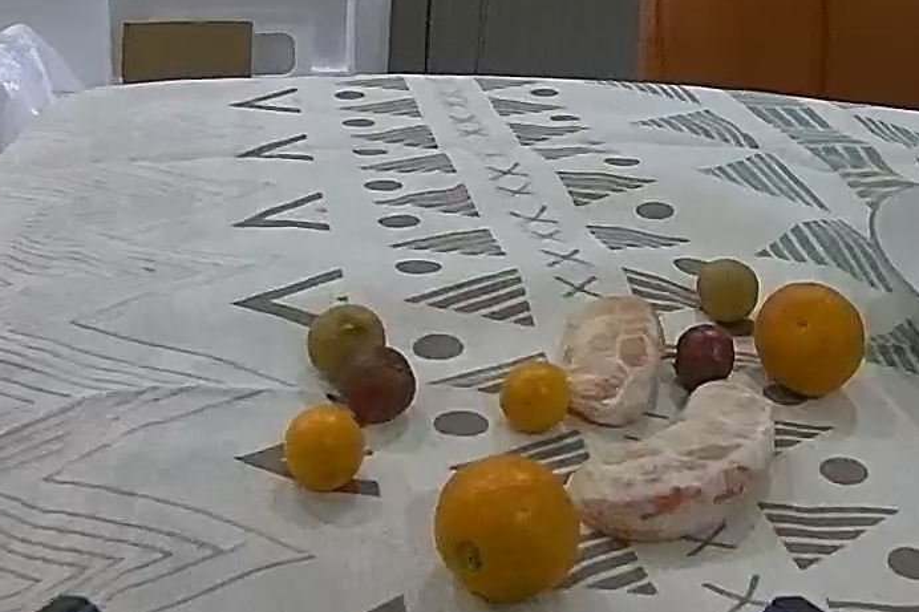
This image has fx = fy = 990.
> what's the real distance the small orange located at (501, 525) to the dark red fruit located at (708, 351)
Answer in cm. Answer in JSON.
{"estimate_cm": 13.5}
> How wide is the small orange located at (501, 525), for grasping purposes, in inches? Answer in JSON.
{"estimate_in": 1.5}
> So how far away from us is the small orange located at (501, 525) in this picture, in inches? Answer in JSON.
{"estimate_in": 9.9}
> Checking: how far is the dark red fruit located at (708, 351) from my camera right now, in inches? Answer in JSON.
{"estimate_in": 13.7}
